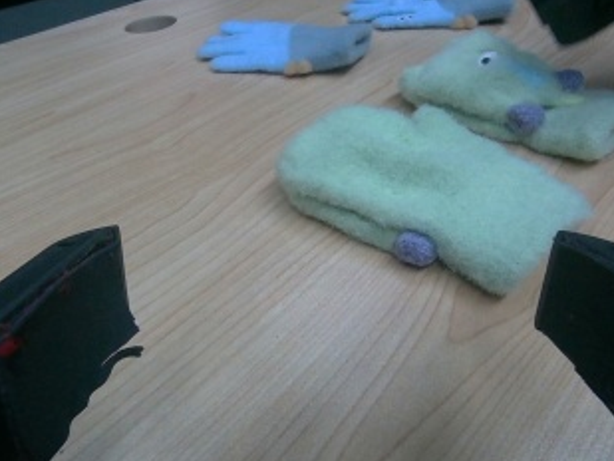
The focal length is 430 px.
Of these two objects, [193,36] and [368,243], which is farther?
[193,36]

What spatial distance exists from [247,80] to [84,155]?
0.120m

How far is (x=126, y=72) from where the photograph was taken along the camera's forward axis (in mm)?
325

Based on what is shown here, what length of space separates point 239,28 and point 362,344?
29.4 centimetres

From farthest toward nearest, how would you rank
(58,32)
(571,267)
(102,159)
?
1. (58,32)
2. (102,159)
3. (571,267)

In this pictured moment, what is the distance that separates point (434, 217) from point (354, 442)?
8.2 cm

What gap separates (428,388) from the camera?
0.427ft

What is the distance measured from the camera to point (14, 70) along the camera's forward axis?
0.346 m

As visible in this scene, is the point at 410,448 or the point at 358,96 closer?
the point at 410,448

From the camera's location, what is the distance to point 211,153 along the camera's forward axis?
0.758 ft

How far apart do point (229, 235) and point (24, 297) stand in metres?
0.121

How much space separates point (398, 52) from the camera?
0.318 m

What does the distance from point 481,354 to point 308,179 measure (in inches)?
3.52

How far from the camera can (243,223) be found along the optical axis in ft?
0.618

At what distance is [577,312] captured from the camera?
8.1cm

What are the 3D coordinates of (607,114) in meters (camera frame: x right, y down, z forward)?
(0.142, -0.055, 0.208)

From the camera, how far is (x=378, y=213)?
0.542 ft

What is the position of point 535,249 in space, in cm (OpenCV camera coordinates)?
(7.6, 0.6, 14.5)

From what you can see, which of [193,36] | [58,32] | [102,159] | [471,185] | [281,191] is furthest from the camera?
[58,32]

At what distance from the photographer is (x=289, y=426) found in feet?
0.404

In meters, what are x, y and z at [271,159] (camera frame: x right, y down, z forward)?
(-0.019, -0.037, 0.223)

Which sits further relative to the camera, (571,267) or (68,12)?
(68,12)

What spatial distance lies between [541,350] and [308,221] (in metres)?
0.098
